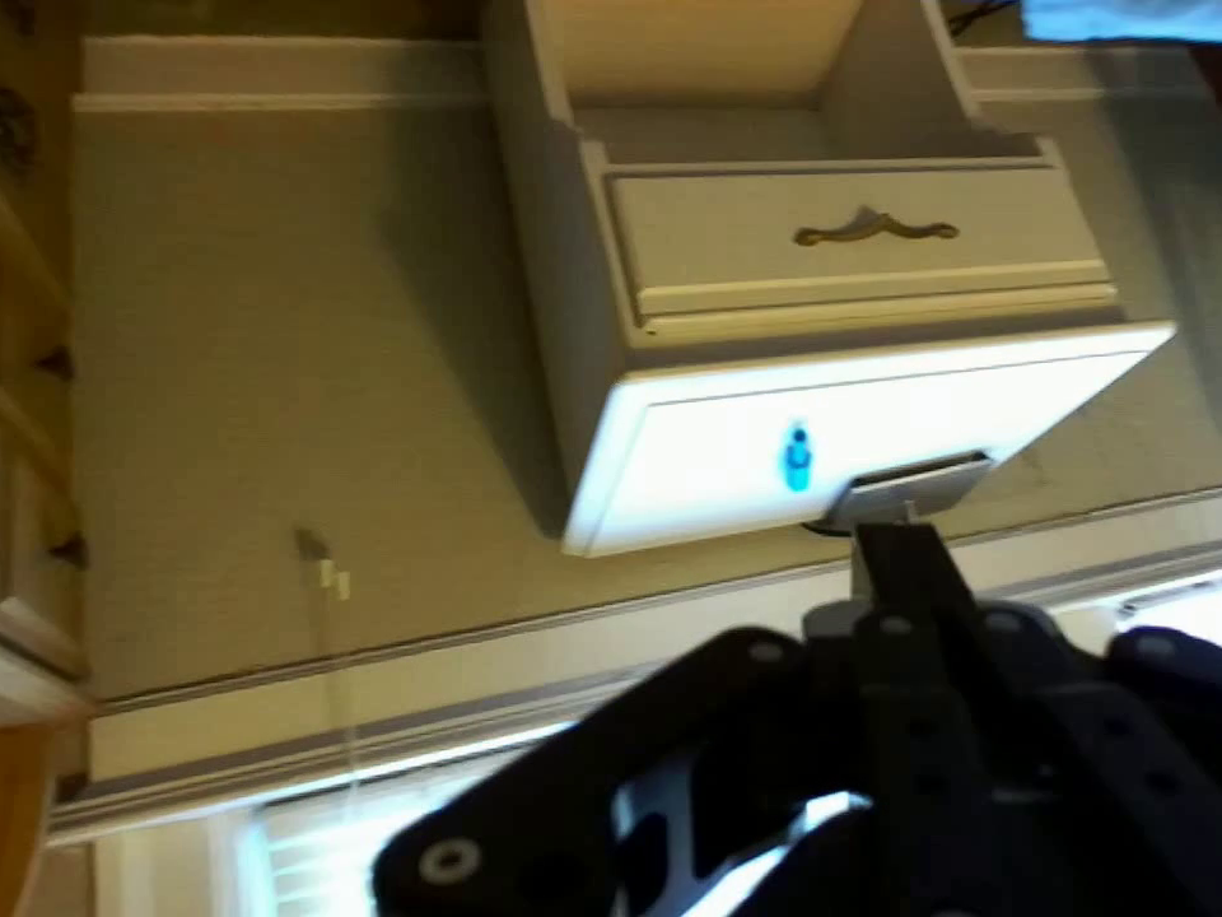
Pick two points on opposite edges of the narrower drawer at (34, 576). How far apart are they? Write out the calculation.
True span ≈ 13.6 cm
Edge pixels: (34, 653), (36, 470)
Apparent span = sqrt((36 - 34)^2 + (653 - 470)^2) = 183 px
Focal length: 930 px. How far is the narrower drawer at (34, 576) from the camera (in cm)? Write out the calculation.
Distance from the camera = focal length * true span / apparent span = 930 * 13.6 / 183 = 69.1 cm
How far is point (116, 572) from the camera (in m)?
0.840
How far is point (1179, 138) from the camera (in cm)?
147.6
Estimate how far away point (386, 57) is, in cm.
110.9
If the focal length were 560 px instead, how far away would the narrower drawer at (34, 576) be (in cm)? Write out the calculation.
Distance from the camera = focal length * true span / apparent span = 560 * 13.6 / 183 = 41.6 cm
